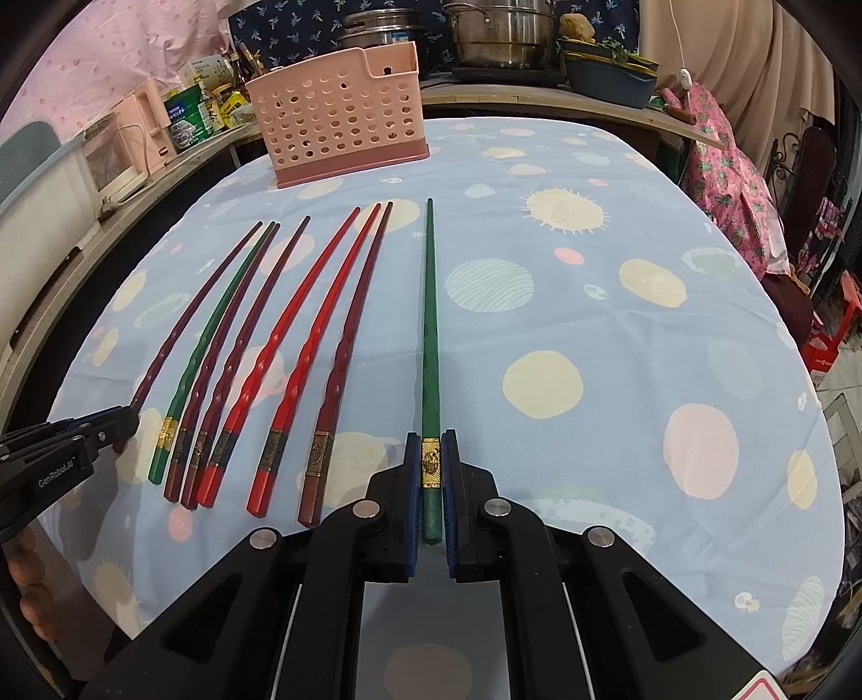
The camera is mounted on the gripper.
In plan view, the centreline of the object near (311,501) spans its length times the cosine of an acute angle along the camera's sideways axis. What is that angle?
81 degrees
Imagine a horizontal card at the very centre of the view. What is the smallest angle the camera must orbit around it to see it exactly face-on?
39 degrees
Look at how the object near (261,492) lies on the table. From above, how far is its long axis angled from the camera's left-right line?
72 degrees
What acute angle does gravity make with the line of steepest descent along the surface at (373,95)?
1 degree
